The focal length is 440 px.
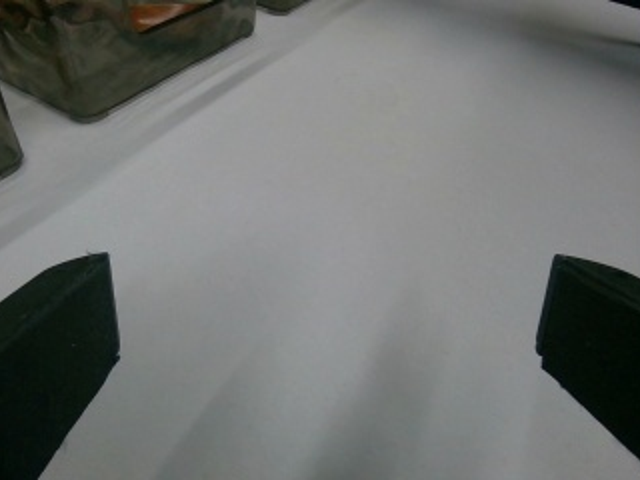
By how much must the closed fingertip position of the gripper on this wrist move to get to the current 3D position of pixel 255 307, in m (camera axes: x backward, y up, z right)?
(-0.041, -0.016, -0.025)

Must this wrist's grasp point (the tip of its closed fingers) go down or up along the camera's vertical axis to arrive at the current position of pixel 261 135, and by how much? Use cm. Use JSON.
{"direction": "up", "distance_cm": 6.2}

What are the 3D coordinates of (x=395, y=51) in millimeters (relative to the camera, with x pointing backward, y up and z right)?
(-314, 135, 53)

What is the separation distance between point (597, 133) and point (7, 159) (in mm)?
327

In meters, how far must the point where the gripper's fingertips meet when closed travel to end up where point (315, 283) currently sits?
0.054

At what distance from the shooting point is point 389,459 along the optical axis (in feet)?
0.424

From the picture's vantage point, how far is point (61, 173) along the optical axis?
0.587ft

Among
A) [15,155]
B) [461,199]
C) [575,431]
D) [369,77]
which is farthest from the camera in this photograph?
[369,77]

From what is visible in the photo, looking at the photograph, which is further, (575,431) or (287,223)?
(287,223)

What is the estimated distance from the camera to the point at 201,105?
0.230 metres

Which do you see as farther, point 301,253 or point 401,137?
point 401,137

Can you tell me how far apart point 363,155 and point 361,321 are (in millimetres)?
100

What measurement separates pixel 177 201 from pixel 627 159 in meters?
0.261

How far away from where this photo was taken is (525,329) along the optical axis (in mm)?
171

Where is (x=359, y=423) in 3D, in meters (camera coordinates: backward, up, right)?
(-0.134, -0.056, 0.012)

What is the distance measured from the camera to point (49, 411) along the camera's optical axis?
0.063 meters

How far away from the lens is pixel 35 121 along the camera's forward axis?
198mm

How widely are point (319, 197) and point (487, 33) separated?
10.47 inches

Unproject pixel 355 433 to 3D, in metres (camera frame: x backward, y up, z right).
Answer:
(-0.132, -0.058, 0.010)

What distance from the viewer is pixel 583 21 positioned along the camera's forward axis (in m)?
0.428

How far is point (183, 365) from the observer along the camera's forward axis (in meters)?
0.135

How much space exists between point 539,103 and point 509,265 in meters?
0.161

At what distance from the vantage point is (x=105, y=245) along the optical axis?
0.159 metres

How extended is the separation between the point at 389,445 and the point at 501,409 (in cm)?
4.2

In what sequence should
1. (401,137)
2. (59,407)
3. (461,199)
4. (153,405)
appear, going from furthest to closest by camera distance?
(401,137), (461,199), (153,405), (59,407)

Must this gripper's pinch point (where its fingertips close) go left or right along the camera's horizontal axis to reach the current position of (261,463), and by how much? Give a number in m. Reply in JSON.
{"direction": "left", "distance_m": 0.018}
